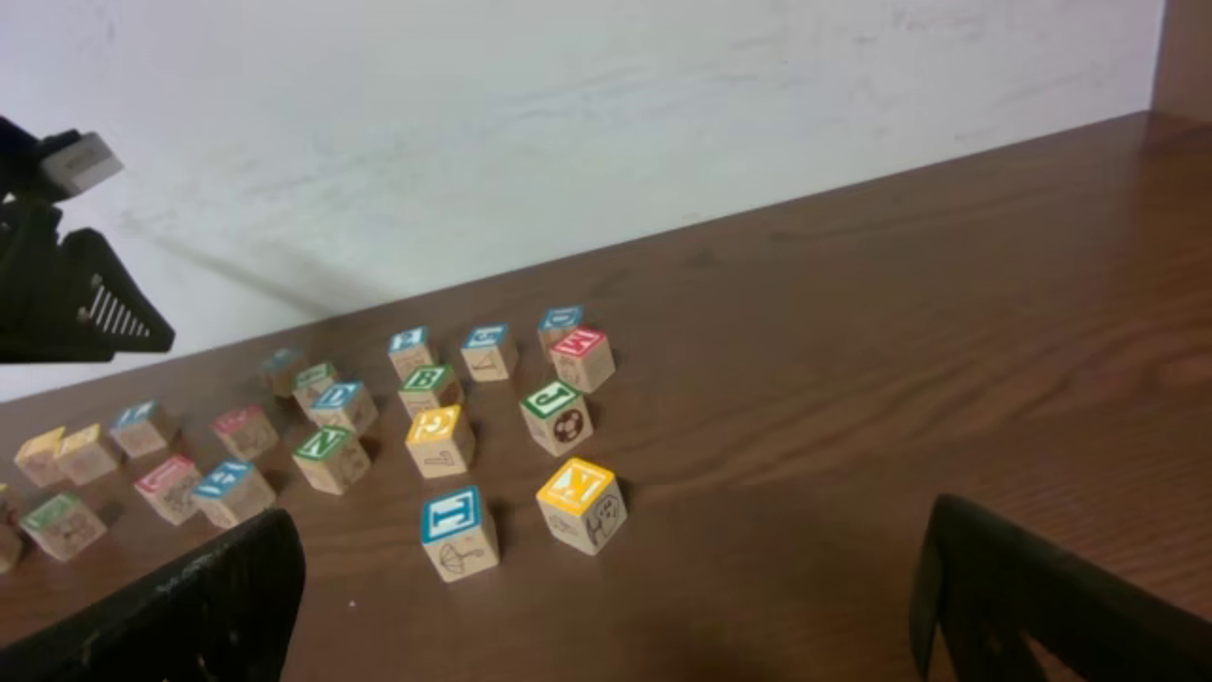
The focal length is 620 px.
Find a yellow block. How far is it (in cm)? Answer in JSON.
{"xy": [578, 484], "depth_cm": 30.1}
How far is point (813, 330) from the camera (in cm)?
41.7
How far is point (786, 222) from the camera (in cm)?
57.2
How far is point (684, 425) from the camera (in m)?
0.37
